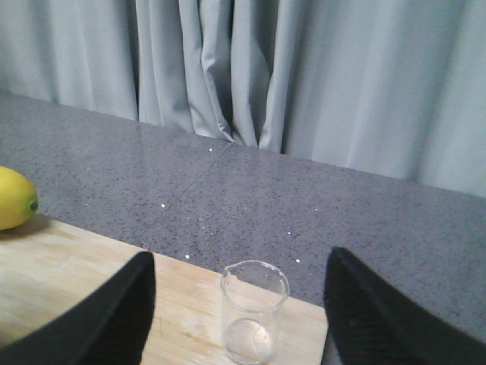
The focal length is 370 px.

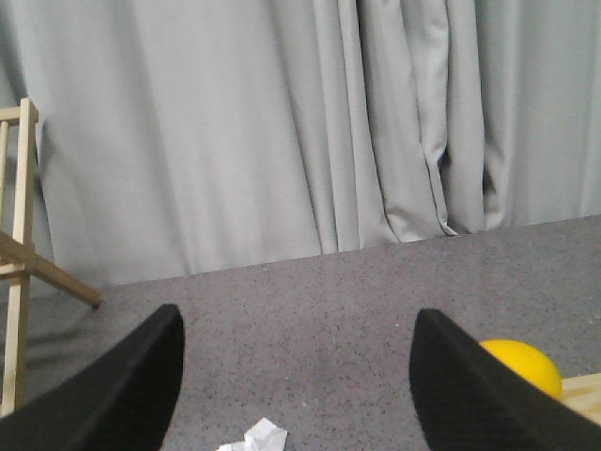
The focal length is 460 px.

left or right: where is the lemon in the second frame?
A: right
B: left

A

